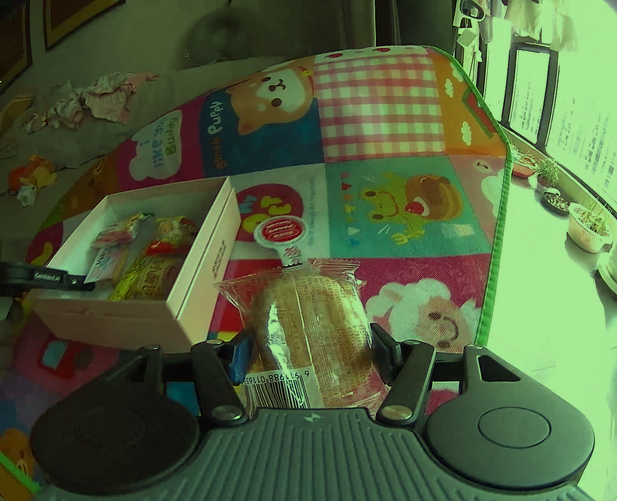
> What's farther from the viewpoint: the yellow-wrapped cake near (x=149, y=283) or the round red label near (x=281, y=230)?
the round red label
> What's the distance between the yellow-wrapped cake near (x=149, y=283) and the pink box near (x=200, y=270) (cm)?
around 5.6 cm
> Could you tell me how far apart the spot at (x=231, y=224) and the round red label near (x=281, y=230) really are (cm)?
around 5.8 cm
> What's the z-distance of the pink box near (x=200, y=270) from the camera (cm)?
around 22.8 cm
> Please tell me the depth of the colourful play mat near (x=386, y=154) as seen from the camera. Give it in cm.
around 41.3 cm
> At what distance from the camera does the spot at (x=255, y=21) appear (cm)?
around 84.9 cm
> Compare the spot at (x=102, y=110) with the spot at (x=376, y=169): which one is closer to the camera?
the spot at (x=376, y=169)
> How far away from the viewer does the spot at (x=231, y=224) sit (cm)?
around 32.1 cm
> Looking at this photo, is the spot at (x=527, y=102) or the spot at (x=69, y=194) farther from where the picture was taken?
the spot at (x=527, y=102)
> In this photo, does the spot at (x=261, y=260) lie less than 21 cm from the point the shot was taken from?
no
